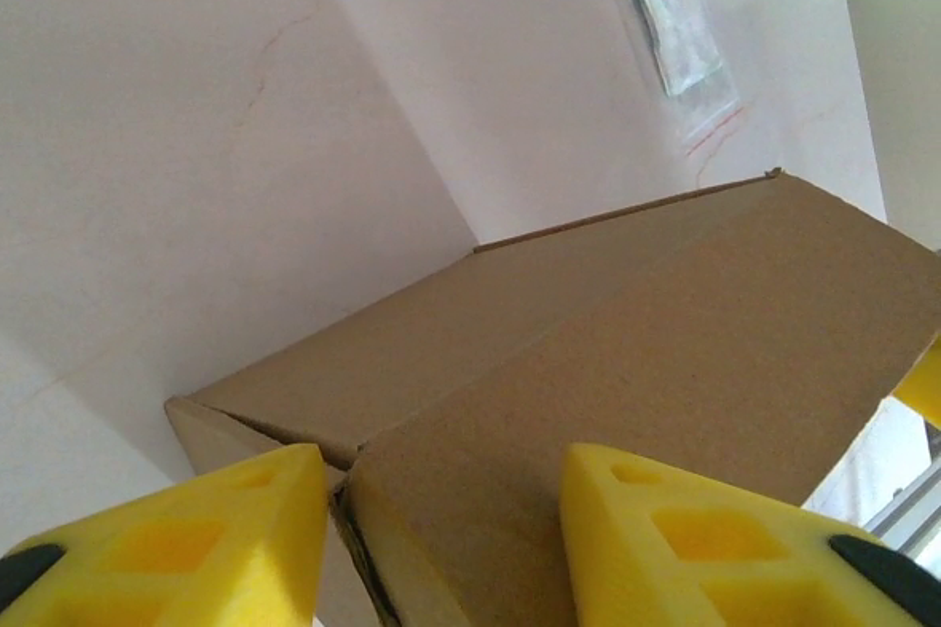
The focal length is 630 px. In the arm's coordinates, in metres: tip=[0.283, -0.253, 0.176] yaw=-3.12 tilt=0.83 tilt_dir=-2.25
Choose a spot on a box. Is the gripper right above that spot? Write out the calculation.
Box: at (720, 332)
Going straight down, the gripper lands at: (439, 476)
Error right in the picture ~ 0.064 m
Error up in the picture ~ 0.021 m
Picture right, in the arm's axes = (cos(yaw), sin(yaw)) = (cos(-3.12), sin(-3.12)) = (-1.000, -0.022)
Picture up, in the arm's axes = (-sin(yaw), cos(yaw)) = (0.022, -1.000)
Move = error right * picture right + error up * picture up = 0.064 * (-1.000, -0.022) + 0.021 * (0.022, -1.000) = (-0.064, -0.022) m
Target = tip + move = (0.283, -0.253) + (-0.064, -0.022) = (0.219, -0.275) m
Distance to move = sqrt((-0.064)**2 + (-0.022)**2) = 0.068 m
Lined up (within 0.02 m)? 0.068 >= 0.02, so no
